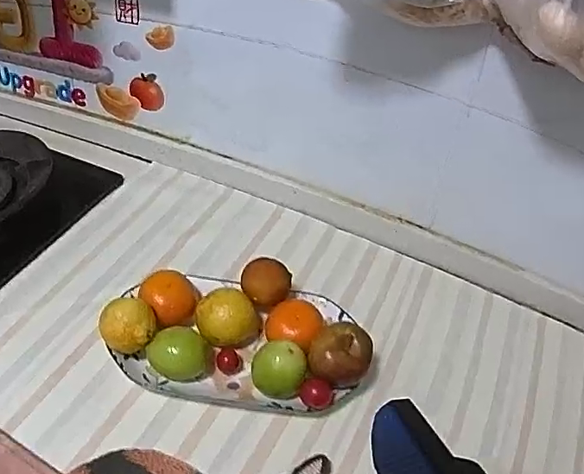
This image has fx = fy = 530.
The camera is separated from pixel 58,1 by 69.9 cm.
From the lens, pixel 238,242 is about 70.1 cm away.
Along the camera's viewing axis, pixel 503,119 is 57.3 cm out.
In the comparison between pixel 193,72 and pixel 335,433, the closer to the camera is pixel 335,433.
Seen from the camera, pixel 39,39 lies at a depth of 76.0 cm.
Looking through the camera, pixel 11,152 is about 73.0 cm away.
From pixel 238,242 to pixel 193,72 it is 24.3 cm.
